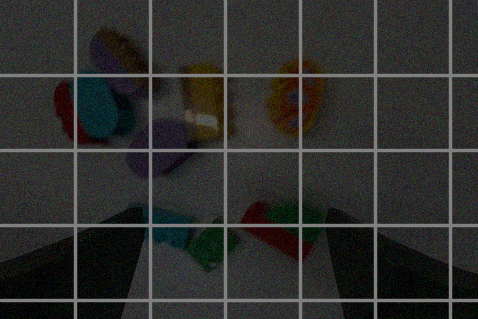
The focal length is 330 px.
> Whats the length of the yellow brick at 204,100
2.5 inches
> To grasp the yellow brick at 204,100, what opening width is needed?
1.2 inches
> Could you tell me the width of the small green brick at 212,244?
1.7 inches
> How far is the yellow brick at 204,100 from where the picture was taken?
10.9 inches
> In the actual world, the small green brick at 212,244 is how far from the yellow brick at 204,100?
5.1 inches
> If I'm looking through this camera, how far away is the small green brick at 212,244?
11.8 inches
